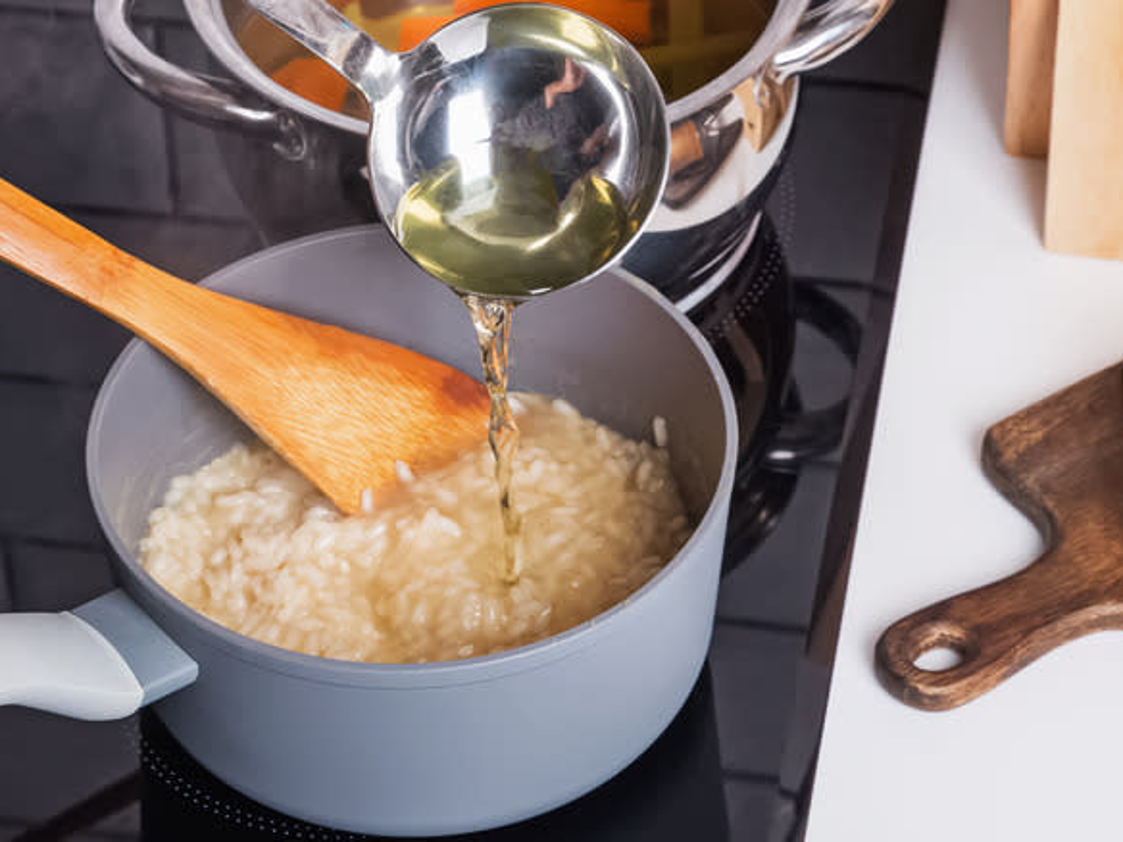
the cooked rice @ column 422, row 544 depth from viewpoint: 71.5 cm
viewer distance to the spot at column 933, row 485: 73.0 cm
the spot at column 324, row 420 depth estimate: 73.8 cm
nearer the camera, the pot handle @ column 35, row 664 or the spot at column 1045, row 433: The pot handle @ column 35, row 664
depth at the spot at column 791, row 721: 69.4 cm
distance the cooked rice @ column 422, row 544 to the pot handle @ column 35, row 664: 13.9 cm
